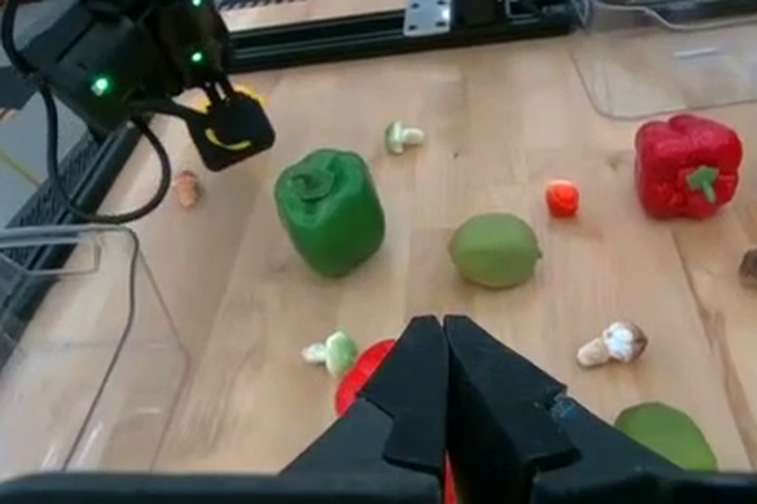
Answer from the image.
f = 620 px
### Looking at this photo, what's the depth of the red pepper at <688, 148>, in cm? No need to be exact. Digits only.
42

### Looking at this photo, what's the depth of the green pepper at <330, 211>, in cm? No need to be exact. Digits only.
42

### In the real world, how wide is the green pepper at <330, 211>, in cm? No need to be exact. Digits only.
7

